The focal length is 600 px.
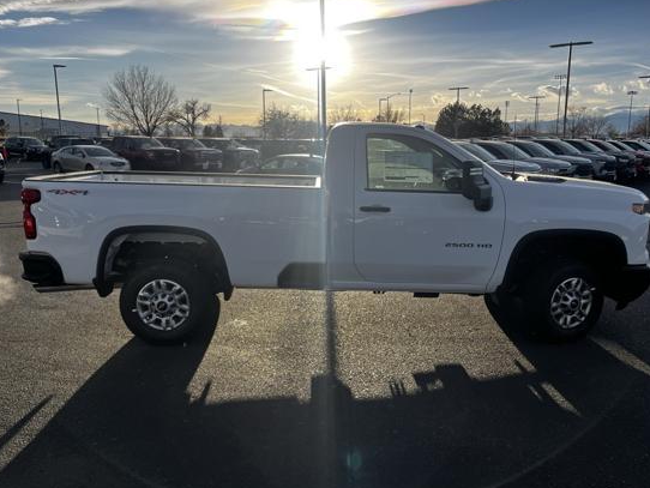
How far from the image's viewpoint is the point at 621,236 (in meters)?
5.32

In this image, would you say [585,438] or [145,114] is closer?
[585,438]

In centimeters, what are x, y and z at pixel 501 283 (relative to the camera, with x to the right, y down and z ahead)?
(159, 35, 537)

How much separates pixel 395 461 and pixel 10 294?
5671 mm

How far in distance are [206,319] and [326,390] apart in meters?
1.62

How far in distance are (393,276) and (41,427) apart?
299 centimetres

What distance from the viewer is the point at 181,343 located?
5493 mm

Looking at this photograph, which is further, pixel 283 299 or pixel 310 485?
pixel 283 299

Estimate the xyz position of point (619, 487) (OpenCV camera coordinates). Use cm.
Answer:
(163, 135, 328)

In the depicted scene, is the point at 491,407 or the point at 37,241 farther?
the point at 37,241

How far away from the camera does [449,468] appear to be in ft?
11.5

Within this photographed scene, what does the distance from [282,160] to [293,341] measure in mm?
14251

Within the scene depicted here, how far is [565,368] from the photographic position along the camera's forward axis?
16.3 feet

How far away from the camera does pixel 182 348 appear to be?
5.48 metres

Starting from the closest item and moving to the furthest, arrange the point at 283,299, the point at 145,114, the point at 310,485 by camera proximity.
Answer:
the point at 310,485, the point at 283,299, the point at 145,114

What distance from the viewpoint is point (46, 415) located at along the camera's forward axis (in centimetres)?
418

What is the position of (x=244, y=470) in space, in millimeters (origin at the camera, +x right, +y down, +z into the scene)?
(-471, 1320, 3500)

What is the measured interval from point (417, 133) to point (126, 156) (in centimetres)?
2801

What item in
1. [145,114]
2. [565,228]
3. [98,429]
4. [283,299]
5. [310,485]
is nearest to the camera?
[310,485]

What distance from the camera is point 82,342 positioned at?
5.66 meters

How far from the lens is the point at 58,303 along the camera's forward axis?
22.9 ft

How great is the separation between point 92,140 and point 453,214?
39374 mm

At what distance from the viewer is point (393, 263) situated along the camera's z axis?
5295 millimetres
